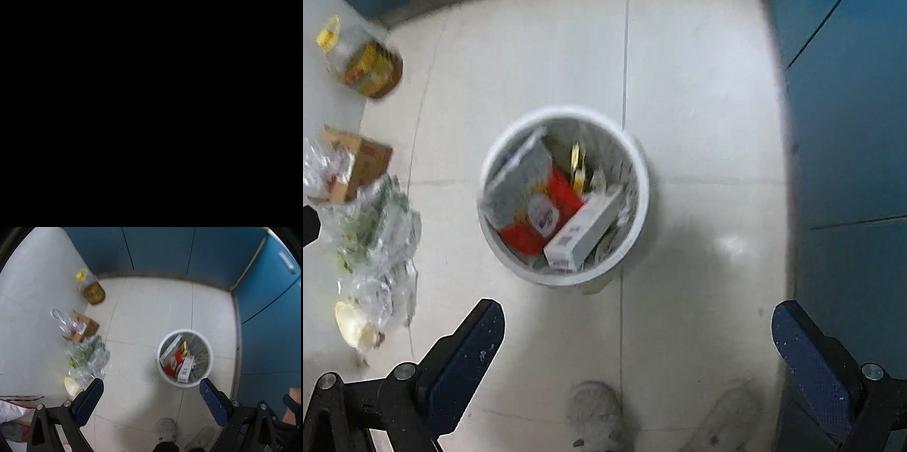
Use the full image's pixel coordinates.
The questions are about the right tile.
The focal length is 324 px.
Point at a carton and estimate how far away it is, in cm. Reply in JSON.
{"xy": [582, 232], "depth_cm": 46.5}
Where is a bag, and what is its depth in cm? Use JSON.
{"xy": [542, 210], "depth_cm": 50.4}
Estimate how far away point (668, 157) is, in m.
0.683
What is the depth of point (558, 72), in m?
0.713
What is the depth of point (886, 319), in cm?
28.2
